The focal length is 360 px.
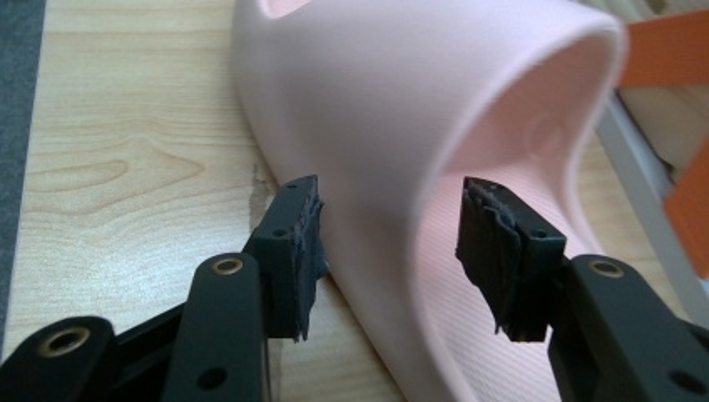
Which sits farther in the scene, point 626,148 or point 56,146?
point 626,148

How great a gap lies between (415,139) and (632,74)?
166 millimetres

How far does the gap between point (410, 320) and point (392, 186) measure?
0.04 m

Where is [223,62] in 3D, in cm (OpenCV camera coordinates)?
(-5.7, -6.0, 15.6)

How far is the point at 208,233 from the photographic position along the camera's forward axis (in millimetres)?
128

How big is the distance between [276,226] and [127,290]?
7.2cm

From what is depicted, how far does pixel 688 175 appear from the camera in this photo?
0.541 feet

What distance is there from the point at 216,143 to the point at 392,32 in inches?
3.22

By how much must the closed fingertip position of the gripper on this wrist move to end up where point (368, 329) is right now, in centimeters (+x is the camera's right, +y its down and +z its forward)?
(-0.5, 3.6, 1.0)

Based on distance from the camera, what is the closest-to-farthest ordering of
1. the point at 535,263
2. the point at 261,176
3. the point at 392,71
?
the point at 535,263
the point at 392,71
the point at 261,176

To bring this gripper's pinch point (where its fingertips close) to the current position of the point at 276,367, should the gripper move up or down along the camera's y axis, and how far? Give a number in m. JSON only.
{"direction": "down", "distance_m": 0.046}

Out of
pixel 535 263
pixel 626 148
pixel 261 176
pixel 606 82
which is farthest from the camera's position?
pixel 626 148

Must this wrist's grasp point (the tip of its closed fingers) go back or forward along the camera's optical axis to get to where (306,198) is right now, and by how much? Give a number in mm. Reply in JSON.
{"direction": "back", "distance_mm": 24}

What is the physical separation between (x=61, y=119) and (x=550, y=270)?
0.16 metres

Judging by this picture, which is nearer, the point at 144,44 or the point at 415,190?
the point at 415,190

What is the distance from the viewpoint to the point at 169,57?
0.15m

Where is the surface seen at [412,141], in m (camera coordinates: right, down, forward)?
(0.014, -0.015, 0.088)

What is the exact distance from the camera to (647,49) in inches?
6.91

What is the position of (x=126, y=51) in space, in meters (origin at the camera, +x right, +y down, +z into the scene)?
(-0.093, -0.061, 0.146)

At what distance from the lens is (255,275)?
0.218 ft

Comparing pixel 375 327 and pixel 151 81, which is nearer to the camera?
pixel 375 327

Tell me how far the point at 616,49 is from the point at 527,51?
0.05 metres

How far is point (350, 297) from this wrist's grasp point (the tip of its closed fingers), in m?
0.03

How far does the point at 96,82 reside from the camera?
0.453 ft

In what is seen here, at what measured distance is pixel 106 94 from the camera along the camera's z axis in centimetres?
13.7

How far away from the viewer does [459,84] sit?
84 millimetres

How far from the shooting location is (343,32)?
10.3cm
